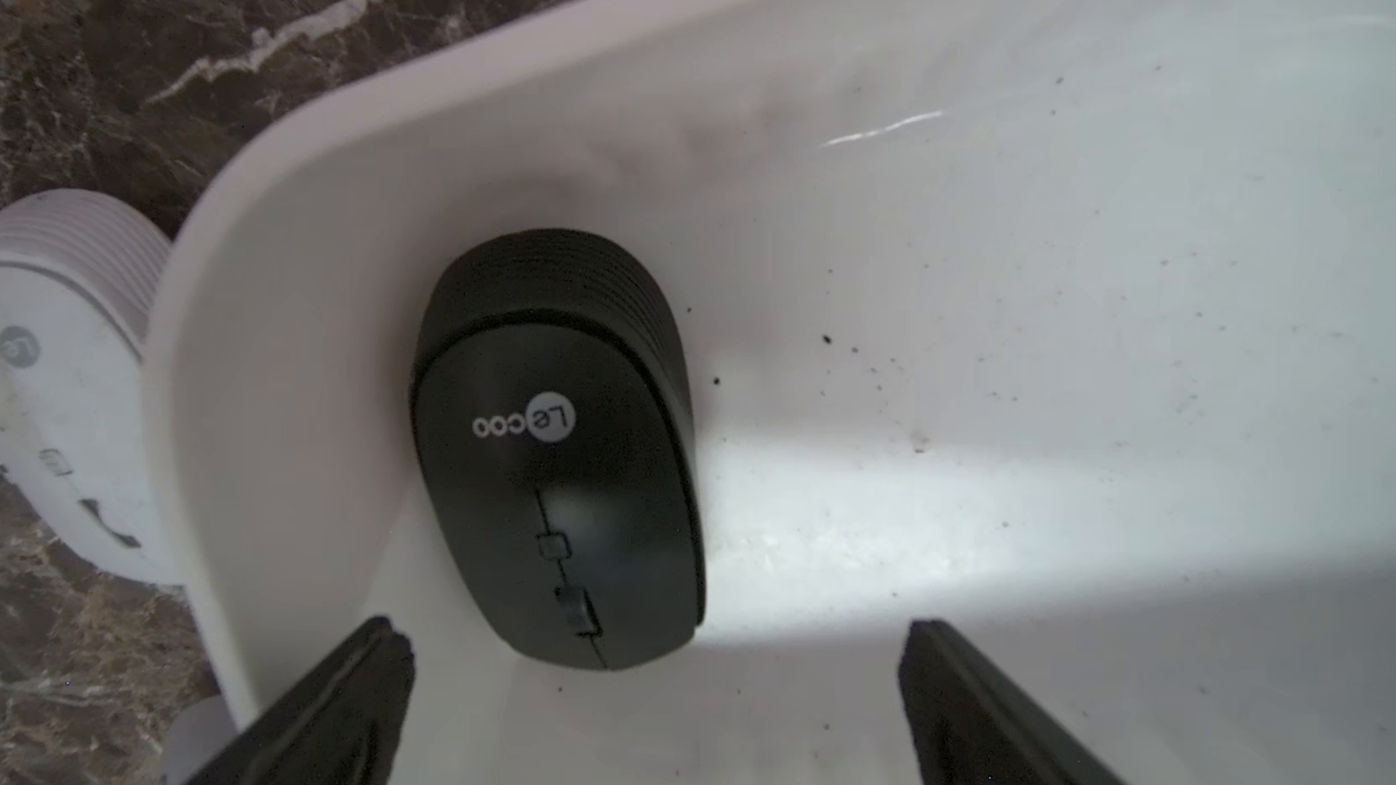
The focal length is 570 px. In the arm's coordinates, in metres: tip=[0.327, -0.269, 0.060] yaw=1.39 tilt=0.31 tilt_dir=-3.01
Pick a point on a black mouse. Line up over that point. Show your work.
Black mouse: at (551, 419)
Spot straight below the gripper: (665, 573)
Error right in the image ≈ -0.021 m
Error up in the image ≈ 0.032 m
Image right, in the arm's axes = (cos(yaw), sin(yaw)) = (cos(1.39), sin(1.39)) = (0.180, 0.984)
Image up, in the arm's axes = (-sin(yaw), cos(yaw)) = (-0.984, 0.180)
Move = error right × image right + error up × image up = -0.021 × (0.180, 0.984) + 0.032 × (-0.984, 0.180) = (-0.035, -0.015) m
Target = tip + move = (0.327, -0.269) + (-0.035, -0.015) = (0.292, -0.284) m
Distance to move = √((-0.035)² + (-0.015)²) = 0.038 m
Already lined up (within 0.02 m)? 0.038 ≥ 0.02, so no
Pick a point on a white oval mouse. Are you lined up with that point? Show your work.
White oval mouse: at (41, 293)
Spot straight below the gripper: (665, 573)
Error right in the image ≈ -0.135 m
Error up in the image ≈ 0.053 m
Image right, in the arm's axes = (cos(yaw), sin(yaw)) = (cos(1.39), sin(1.39)) = (0.180, 0.984)
Image up, in the arm's axes = (-sin(yaw), cos(yaw)) = (-0.984, 0.180)
Move = error right × image right + error up × image up = -0.135 × (0.180, 0.984) + 0.053 × (-0.984, 0.180) = (-0.076, -0.123) m
Target = tip + move = (0.327, -0.269) + (-0.076, -0.123) = (0.251, -0.392) m
Distance to move = √((-0.076)² + (-0.123)²) = 0.145 m
Lined up (within 0.02 m)? 0.145 ≥ 0.02, so no
